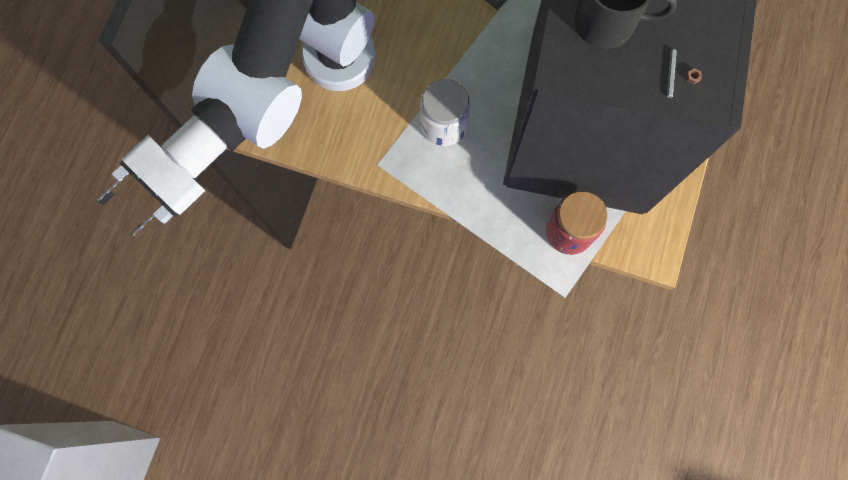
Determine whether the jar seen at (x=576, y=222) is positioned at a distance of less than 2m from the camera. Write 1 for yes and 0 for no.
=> 1
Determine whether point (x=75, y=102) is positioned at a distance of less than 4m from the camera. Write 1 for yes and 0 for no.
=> 1
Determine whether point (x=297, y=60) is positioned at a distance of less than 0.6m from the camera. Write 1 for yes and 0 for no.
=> 0
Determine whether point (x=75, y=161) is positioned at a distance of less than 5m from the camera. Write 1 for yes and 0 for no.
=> 1
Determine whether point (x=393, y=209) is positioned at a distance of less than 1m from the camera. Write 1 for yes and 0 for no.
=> 0
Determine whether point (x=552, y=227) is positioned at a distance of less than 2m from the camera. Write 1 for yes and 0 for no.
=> 1
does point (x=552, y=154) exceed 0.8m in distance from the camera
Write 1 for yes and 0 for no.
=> 1
